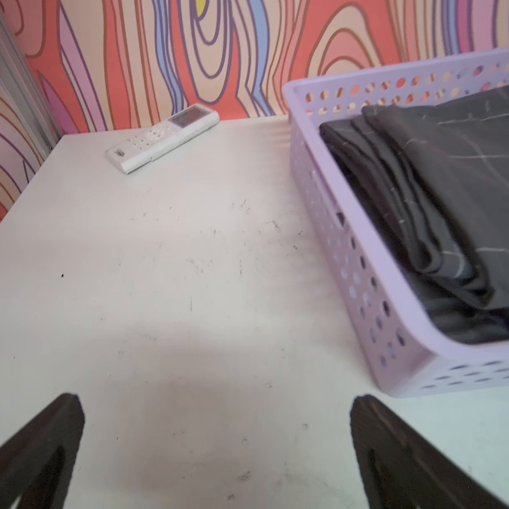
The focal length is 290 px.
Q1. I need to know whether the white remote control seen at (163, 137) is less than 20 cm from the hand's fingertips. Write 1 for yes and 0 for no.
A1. 0

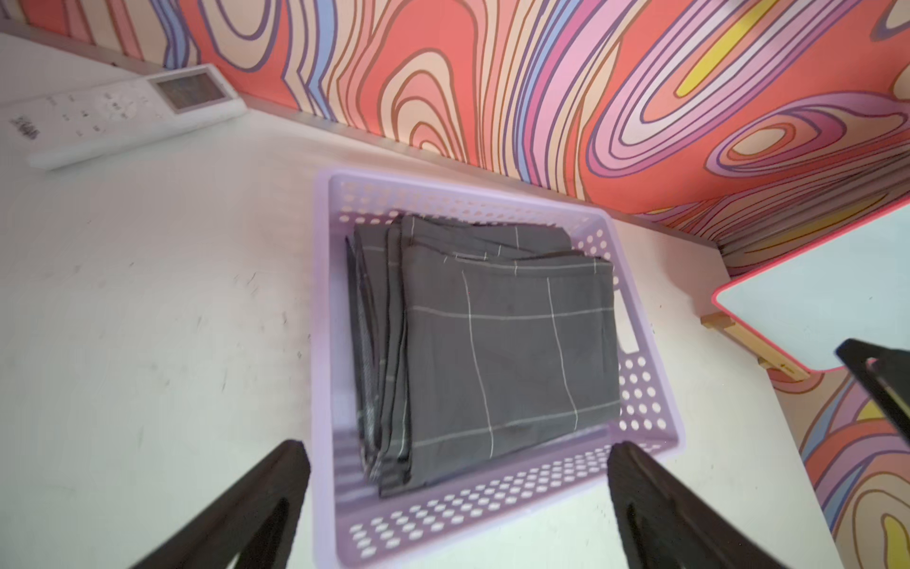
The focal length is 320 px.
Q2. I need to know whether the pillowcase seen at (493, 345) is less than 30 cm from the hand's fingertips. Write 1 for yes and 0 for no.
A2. 1

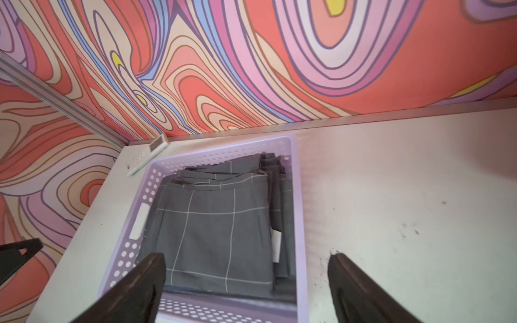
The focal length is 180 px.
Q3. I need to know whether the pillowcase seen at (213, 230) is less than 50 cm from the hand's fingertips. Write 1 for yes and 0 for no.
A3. 1

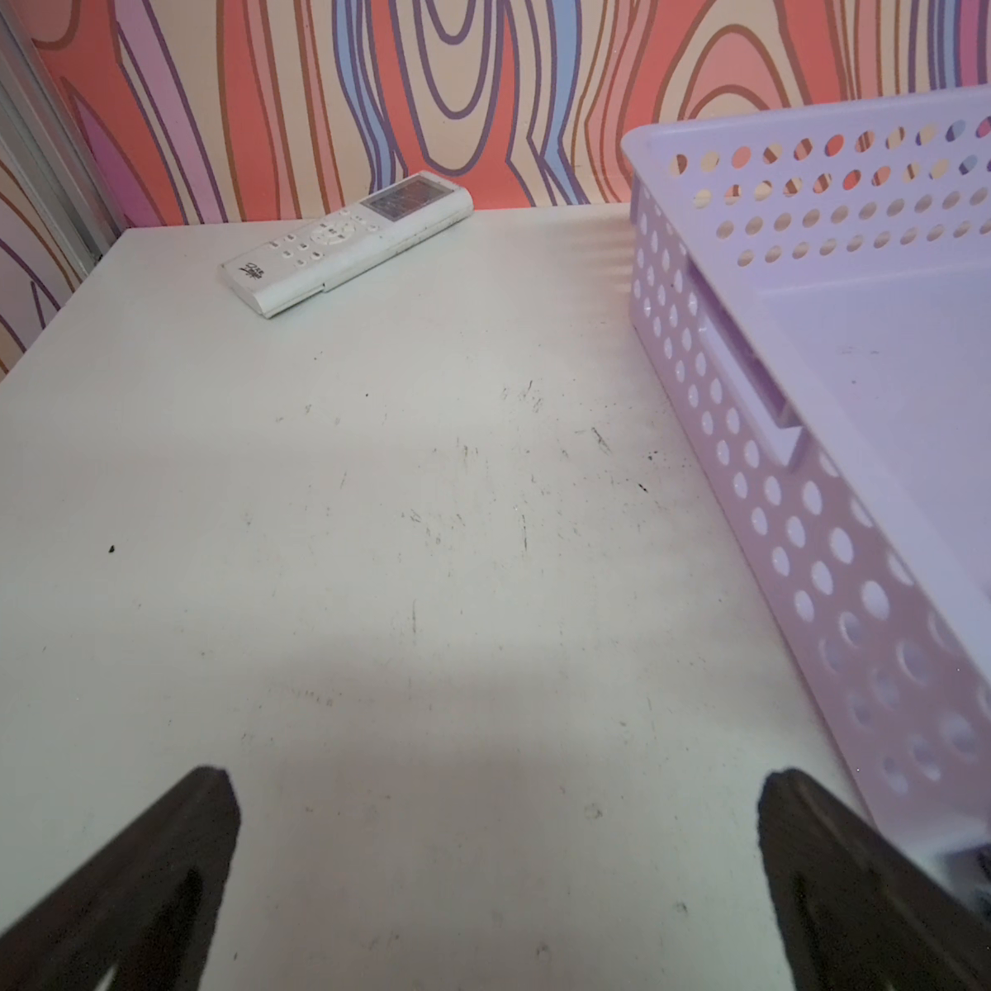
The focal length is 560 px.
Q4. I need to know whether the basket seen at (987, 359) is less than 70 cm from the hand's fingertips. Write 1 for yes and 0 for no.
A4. 1

